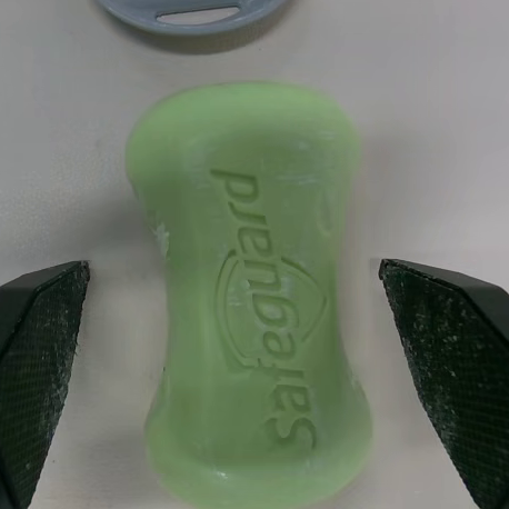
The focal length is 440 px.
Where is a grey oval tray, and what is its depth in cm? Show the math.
Pixel: (139, 3)
Edge pixels: (101, 5), (280, 5)
Size in the image = 280 - 101 = 179 px
Actual size ≈ 4.0 cm
Distance from the camera = focal length * actual size / size in the image = 440 * 4.0 / 179 = 9.8 cm
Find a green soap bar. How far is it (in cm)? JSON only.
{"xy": [240, 169], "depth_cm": 8.0}
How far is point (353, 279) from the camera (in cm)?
10.2
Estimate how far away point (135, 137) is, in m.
0.088
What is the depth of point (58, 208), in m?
0.101
